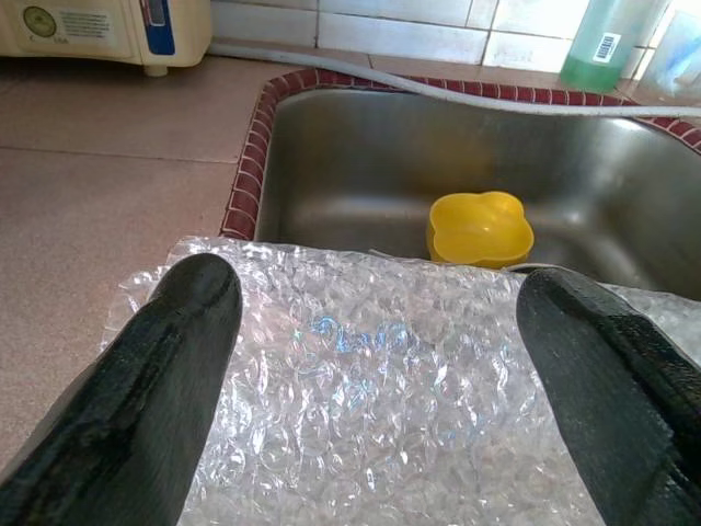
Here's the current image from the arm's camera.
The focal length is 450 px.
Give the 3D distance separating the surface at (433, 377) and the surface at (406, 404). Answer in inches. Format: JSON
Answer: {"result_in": 0.5}
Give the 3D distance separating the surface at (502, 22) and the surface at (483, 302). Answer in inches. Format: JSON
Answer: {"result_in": 17.7}
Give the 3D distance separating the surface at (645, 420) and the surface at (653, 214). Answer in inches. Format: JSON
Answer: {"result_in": 18.6}
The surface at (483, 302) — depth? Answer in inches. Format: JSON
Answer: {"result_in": 5.9}
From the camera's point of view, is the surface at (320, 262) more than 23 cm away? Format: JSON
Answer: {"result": false}
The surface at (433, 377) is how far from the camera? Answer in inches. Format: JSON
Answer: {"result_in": 5.3}
